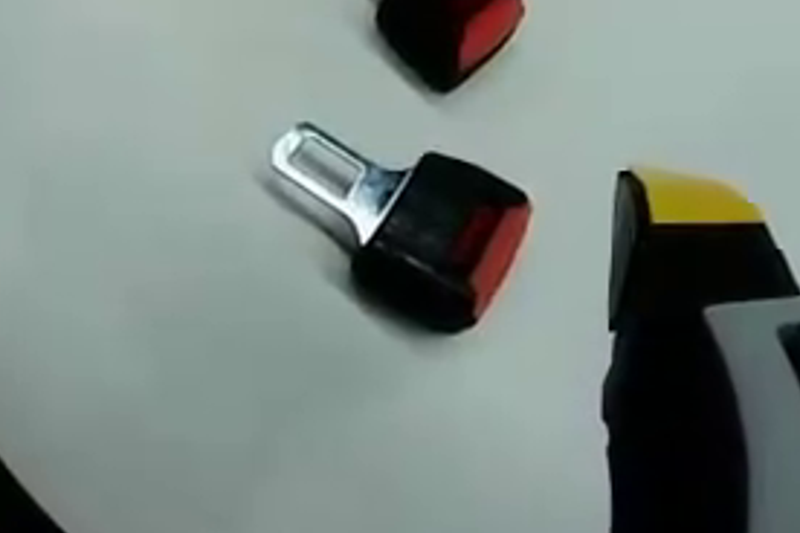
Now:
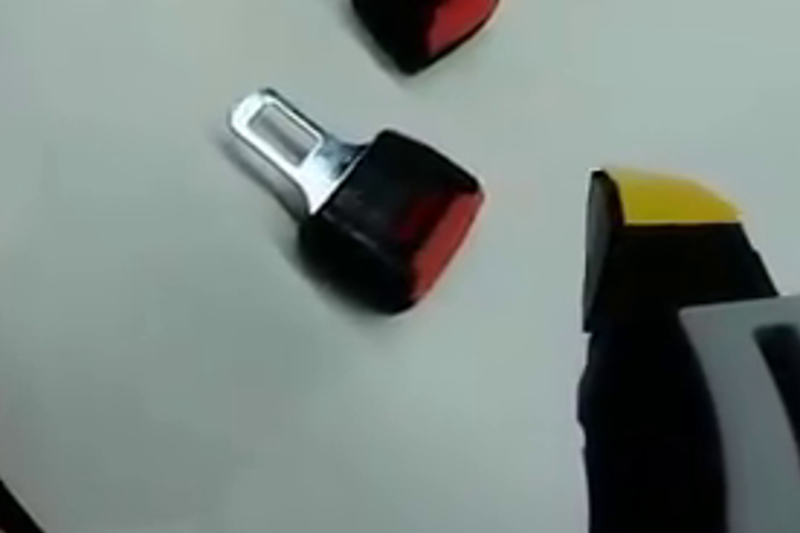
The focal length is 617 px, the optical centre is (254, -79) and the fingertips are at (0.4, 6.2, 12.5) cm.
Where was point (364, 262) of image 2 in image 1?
[420, 285]
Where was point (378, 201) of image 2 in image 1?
[429, 225]
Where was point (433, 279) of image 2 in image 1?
[490, 296]
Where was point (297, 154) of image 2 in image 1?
[341, 186]
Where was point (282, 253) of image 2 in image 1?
[333, 284]
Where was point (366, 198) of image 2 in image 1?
[417, 223]
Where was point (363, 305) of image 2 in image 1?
[420, 327]
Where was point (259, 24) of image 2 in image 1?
[285, 57]
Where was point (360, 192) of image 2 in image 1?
[410, 218]
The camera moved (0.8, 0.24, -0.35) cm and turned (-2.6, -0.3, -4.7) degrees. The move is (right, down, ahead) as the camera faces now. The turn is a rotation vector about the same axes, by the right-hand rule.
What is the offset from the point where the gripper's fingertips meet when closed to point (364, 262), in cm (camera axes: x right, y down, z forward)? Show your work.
In image 1: (420, 285)
Lens distortion: too large to triangulate
Estimated depth: about 17.4 cm
Right of the camera: about 3.5 cm
Down from the camera: about 10.9 cm
From the fingertips = (right, down, depth) - fingertips = (3.5, 10.9, 17.4) - (0.4, 6.2, 12.5) = (3.1, 4.7, 4.9) cm
Between the fingers? no
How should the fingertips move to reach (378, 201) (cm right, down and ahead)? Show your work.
In image 1: (429, 225)
Lens distortion: too large to triangulate
Estimated depth: about 18.4 cm
Right of the camera: about 4.0 cm
Down from the camera: about 9.2 cm
From the fingertips = (right, down, depth) - fingertips = (4.0, 9.2, 18.4) - (0.4, 6.2, 12.5) = (3.6, 3.0, 5.9) cm
Between the fingers? no
